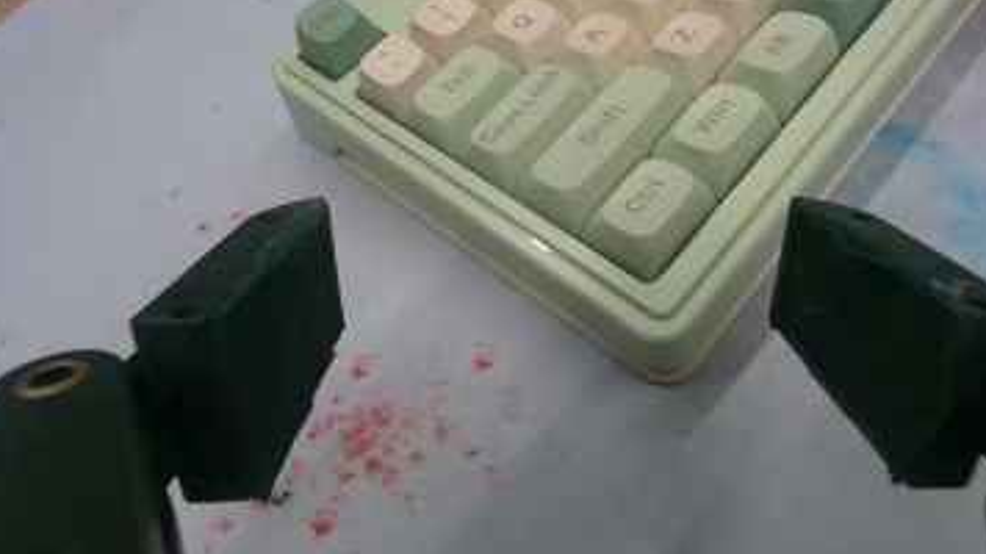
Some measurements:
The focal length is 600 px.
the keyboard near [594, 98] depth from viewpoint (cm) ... 14
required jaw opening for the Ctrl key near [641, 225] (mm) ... 22
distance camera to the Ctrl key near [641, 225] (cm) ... 11
